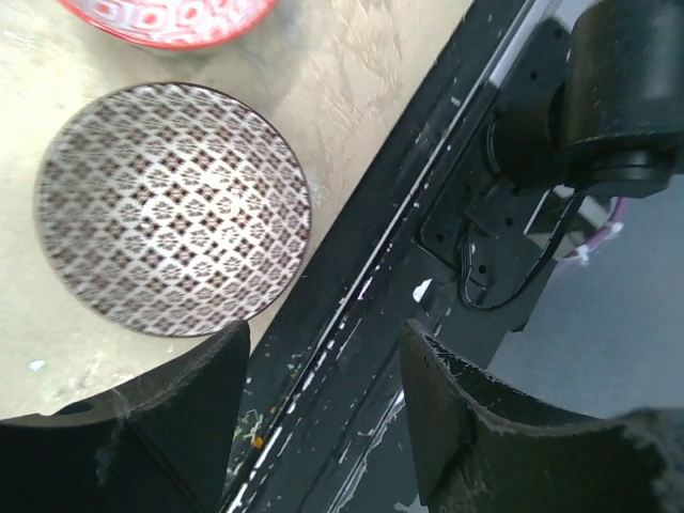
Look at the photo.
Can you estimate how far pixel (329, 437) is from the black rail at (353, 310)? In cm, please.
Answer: About 8.3 cm, straight-line.
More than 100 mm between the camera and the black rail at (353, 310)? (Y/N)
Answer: Y
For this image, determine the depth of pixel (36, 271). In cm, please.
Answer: Approximately 22.1 cm.
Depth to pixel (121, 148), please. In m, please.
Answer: Roughly 0.200 m from the viewpoint.
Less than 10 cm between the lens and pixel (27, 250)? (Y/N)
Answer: N
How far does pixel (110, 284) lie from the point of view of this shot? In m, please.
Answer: Roughly 0.192 m from the viewpoint.
